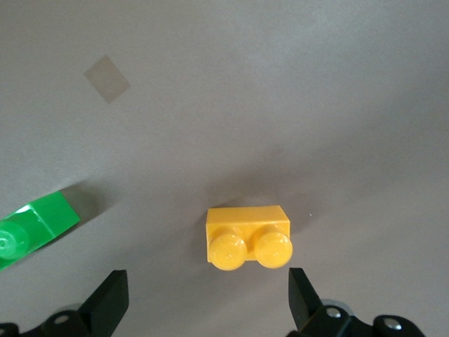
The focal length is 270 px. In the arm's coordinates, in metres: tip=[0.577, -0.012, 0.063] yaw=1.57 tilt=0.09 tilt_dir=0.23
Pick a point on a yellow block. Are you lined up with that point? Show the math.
Yellow block: pixel (247, 238)
Where the gripper would land: (210, 258)
Error right in the image ≈ 0.027 m
Error up in the image ≈ 0.005 m
Image right, in the arm's axes = (cos(yaw), sin(yaw)) = (cos(1.57), sin(1.57)) = (0.001, 1.000)
Image up, in the arm's axes = (-sin(yaw), cos(yaw)) = (-1.000, 0.001)
Move = error right × image right + error up × image up = 0.027 × (0.001, 1.000) + 0.005 × (-1.000, 0.001) = (-0.005, 0.027) m
Goal = tip + move = (0.577, -0.012) + (-0.005, 0.027) = (0.572, 0.015) m
Length of the move = √((-0.005)² + 0.027²) = 0.027 m
Lined up (within 0.02 m)? 0.027 ≥ 0.02, so no
